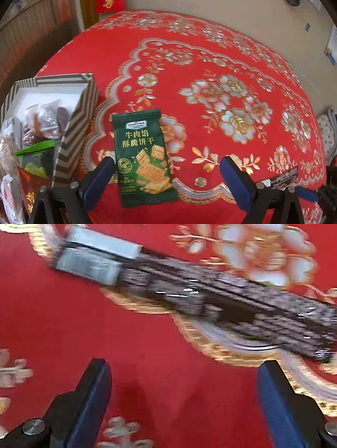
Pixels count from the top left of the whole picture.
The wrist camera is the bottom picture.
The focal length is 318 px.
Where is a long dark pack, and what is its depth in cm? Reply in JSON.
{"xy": [203, 293], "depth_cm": 13.8}
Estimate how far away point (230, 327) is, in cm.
13.5
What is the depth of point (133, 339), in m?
0.140
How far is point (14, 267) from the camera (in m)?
0.161
